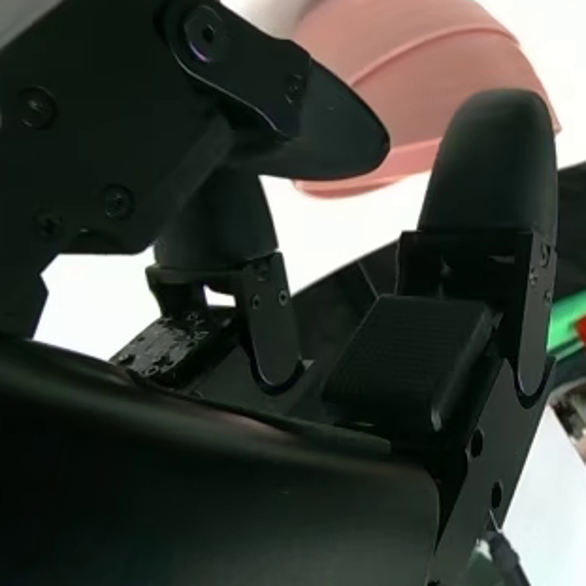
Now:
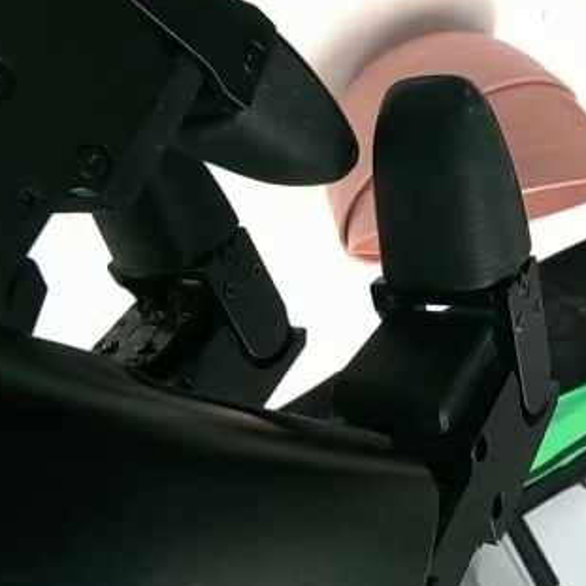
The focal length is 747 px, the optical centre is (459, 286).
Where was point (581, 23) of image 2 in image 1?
out of view
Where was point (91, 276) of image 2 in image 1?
hidden
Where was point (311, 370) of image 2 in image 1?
hidden
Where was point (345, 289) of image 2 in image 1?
[288, 222]
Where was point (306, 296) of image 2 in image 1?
hidden
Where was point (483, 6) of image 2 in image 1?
out of view
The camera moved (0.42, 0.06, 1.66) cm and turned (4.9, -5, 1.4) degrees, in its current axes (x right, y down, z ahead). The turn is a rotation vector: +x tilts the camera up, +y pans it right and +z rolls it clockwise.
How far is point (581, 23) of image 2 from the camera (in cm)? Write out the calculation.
Match in image 1: out of view, so can't triangulate
Depth ≈ 37.5 cm
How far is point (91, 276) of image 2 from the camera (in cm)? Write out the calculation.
Match in image 1: hidden, so can't triangulate
Depth ≈ 32.4 cm
